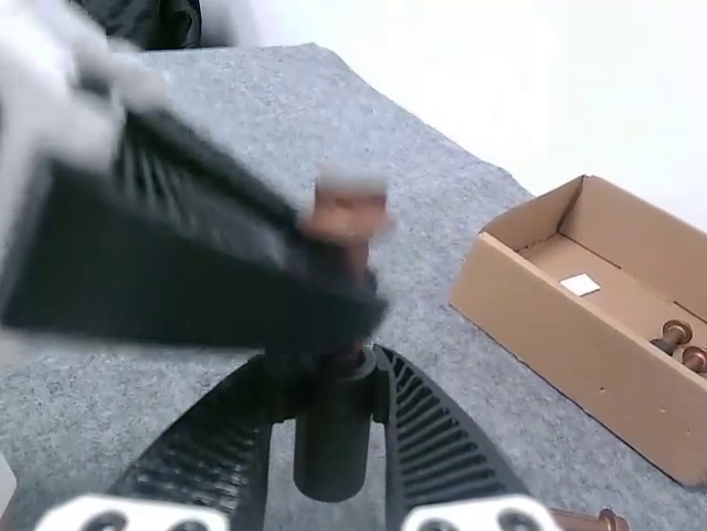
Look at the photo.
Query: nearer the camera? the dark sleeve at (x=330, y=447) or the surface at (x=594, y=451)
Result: the dark sleeve at (x=330, y=447)
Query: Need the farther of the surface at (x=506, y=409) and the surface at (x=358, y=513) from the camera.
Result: the surface at (x=506, y=409)
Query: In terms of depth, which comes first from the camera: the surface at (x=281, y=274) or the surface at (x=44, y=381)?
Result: the surface at (x=281, y=274)
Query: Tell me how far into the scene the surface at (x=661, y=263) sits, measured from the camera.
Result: 42.9 cm
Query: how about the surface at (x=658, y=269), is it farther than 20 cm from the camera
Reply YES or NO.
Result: YES
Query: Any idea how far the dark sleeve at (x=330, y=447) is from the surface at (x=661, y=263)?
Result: 40.4 cm
